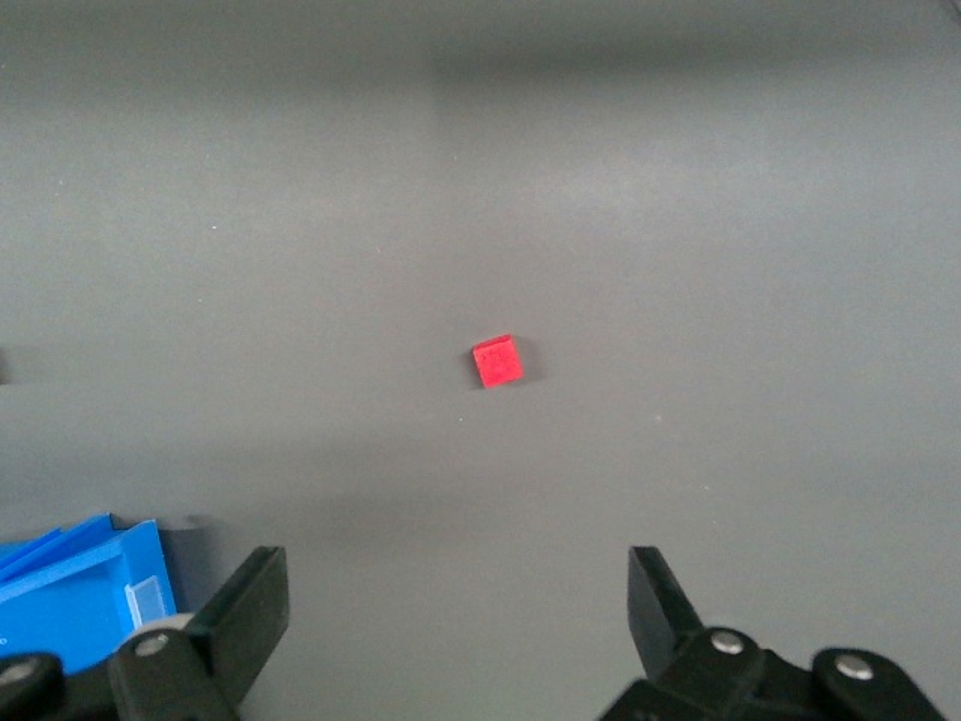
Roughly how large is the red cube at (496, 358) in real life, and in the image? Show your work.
Physical size ≈ 4.1 cm
Edges: (490, 339), (504, 382)
Size in the image = √((504 − 490)² + (382 − 339)²) = 45 px
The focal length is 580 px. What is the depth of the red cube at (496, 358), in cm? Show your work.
Distance from the camera = focal length × physical size / size in the image = 580 × 4.1 / 45 = 52.8 cm
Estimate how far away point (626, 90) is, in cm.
51.4
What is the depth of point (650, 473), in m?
0.569
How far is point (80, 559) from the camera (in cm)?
49.3
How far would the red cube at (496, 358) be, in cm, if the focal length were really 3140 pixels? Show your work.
Distance from the camera = focal length × physical size / size in the image = 3140 × 4.1 / 45 = 286.1 cm
